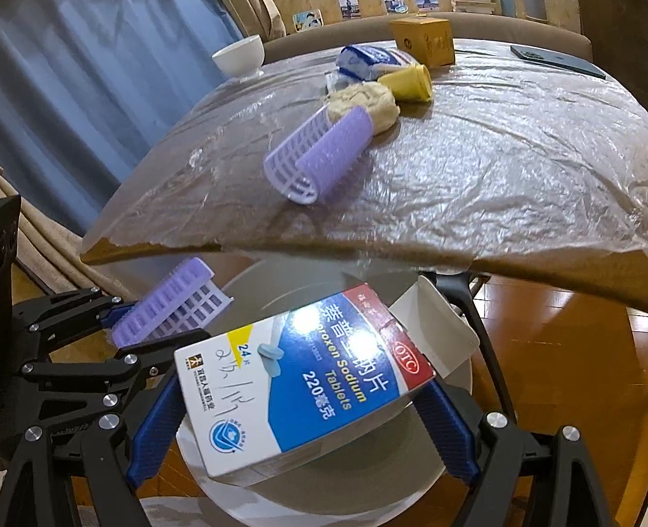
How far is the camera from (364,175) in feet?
0.569

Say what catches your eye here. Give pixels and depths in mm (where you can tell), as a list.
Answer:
- yellow cup (410,81): 192 mm
- desk (511,190): 133 mm
- glossy cardboard tablet box (304,383): 85 mm
- blue-and-white wrapper (367,62): 212 mm
- crumpled beige wad (367,103)

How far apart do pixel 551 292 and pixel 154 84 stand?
1635 mm

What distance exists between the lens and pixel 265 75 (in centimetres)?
39.2

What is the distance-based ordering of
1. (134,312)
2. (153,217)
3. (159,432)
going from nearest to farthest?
(159,432) → (134,312) → (153,217)

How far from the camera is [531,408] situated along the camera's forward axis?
66.8 cm

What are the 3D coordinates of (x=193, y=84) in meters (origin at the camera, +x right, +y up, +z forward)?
(-0.527, 0.759, 0.989)

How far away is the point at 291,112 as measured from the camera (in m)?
0.261

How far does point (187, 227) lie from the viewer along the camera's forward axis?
0.659 ft

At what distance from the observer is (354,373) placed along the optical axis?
0.288 feet

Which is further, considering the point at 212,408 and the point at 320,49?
the point at 320,49

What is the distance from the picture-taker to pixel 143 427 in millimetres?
63

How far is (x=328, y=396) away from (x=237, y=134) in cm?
26.7

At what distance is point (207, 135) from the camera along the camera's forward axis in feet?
0.982

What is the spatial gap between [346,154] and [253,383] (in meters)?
0.129

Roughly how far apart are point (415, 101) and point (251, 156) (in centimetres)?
14.3

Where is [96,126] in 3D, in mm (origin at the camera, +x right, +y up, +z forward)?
(-679, 434, 636)

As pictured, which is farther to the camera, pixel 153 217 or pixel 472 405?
pixel 153 217
